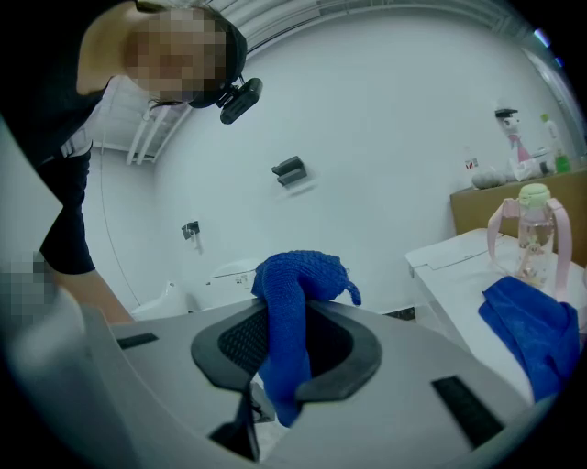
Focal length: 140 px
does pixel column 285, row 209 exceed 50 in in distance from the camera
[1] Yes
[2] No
[2]
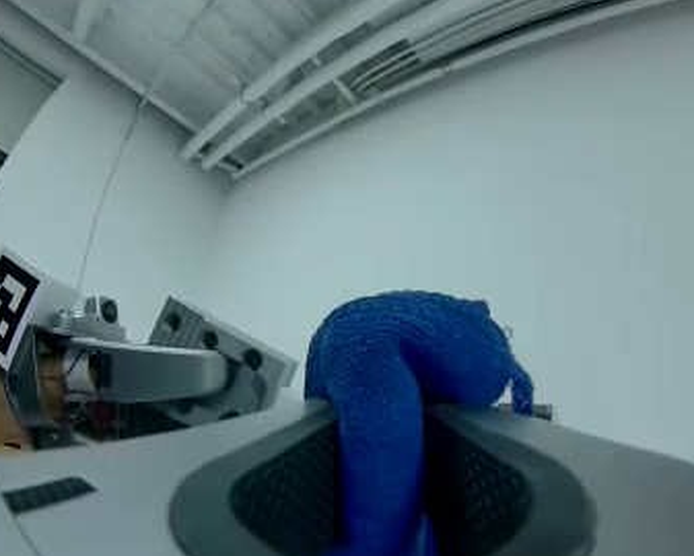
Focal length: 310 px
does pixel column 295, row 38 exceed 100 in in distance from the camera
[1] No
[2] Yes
[1]
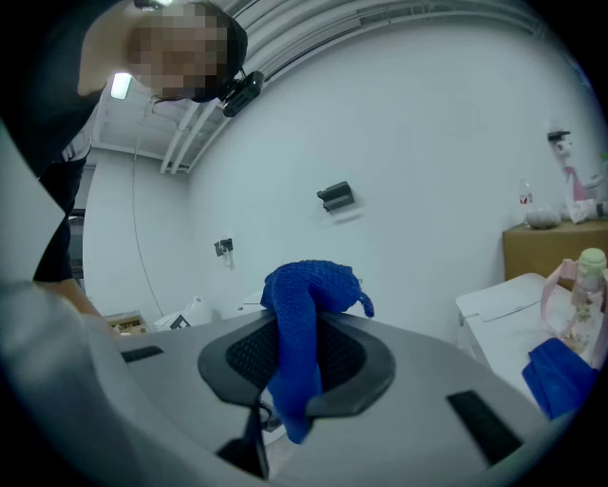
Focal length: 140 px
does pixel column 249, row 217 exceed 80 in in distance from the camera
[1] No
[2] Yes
[1]
